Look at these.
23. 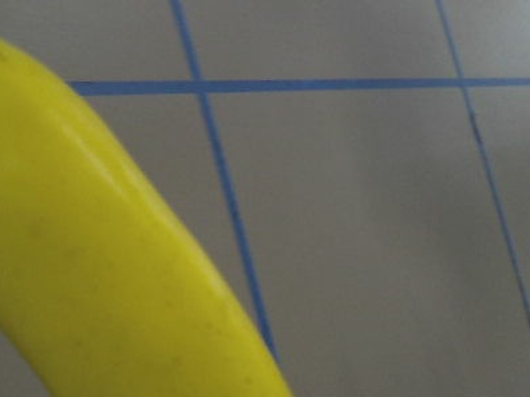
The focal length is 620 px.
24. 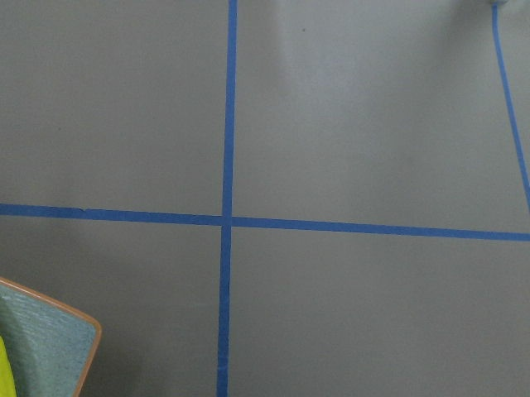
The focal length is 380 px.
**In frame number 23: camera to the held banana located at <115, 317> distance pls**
Close to 4.2 inches.

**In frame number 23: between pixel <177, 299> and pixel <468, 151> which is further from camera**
Pixel <468, 151> is the more distant one.

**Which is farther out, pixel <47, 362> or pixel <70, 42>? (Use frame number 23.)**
That's pixel <70, 42>.

